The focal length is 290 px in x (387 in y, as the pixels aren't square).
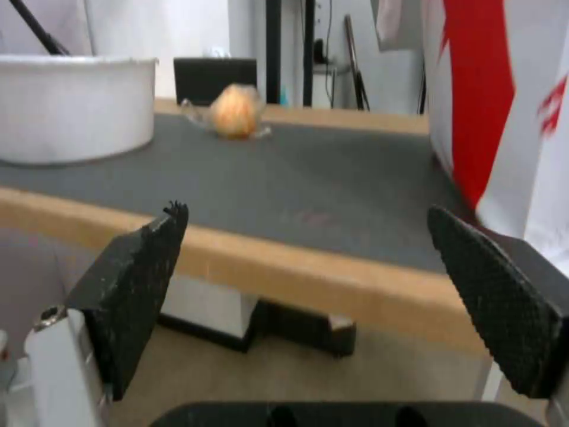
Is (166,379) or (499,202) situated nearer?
(499,202)

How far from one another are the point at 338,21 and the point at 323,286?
109.33 inches

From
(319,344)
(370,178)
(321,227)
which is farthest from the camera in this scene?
(319,344)

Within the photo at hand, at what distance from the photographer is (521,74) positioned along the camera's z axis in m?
0.173

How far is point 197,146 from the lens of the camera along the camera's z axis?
460 mm

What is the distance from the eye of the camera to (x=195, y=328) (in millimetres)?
1285

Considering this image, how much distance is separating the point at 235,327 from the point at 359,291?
112.3 cm

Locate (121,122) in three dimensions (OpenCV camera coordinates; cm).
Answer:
(-21.6, -8.8, 37.6)

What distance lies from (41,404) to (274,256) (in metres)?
0.172

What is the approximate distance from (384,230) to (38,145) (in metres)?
0.400

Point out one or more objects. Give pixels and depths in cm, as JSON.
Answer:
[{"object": "takeout bag", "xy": [504, 112], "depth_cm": 18.5}]

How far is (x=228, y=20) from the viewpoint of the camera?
0.862m

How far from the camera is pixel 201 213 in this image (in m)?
0.274

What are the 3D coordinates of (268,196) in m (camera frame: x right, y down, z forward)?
(-0.019, -0.013, 0.306)

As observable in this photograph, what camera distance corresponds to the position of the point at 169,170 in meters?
0.370

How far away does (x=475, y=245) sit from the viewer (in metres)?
0.094

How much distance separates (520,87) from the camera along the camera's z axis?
0.174 meters

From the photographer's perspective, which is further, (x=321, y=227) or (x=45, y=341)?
(x=321, y=227)
